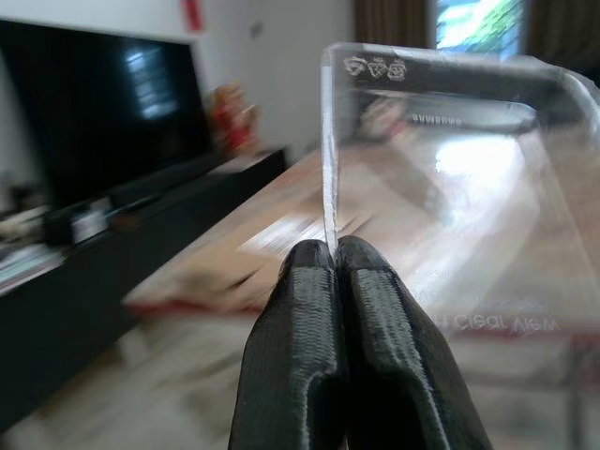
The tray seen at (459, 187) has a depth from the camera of 145 millimeters.
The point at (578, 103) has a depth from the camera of 138 millimeters.
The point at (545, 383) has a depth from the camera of 852 millimeters.
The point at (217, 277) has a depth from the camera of 405 millimeters.
